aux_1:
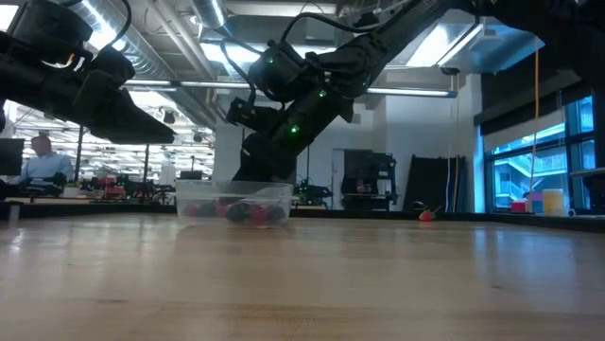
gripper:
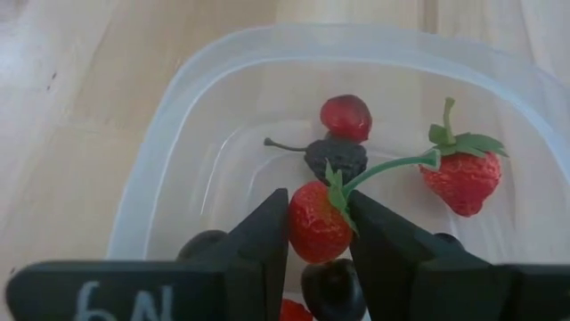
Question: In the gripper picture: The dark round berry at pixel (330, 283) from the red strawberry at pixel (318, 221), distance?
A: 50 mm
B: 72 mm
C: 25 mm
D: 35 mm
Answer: C

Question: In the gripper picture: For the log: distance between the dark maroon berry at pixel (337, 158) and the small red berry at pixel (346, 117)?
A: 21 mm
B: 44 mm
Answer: A

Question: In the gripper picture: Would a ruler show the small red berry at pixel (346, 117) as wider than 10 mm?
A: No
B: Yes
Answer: B

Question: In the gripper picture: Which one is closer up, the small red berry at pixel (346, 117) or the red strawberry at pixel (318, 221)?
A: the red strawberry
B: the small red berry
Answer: A

